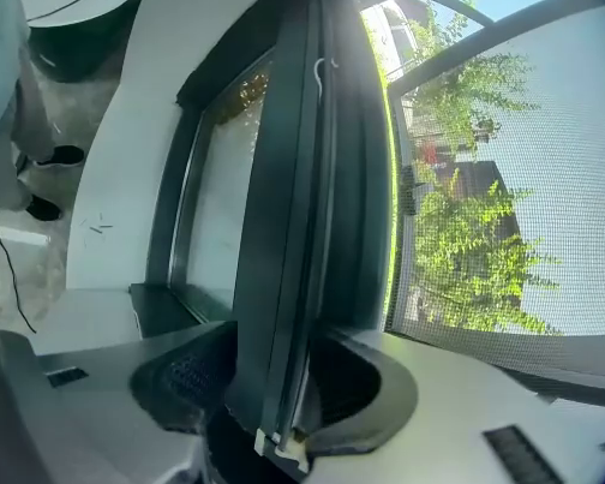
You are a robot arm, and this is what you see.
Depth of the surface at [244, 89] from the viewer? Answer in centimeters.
43.7 centimeters
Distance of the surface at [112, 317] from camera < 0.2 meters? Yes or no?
no
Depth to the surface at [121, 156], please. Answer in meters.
0.403 meters
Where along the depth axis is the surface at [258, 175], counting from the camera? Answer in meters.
0.143 meters
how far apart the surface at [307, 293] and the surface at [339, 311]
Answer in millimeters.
22 millimeters
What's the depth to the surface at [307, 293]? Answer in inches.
4.1 inches
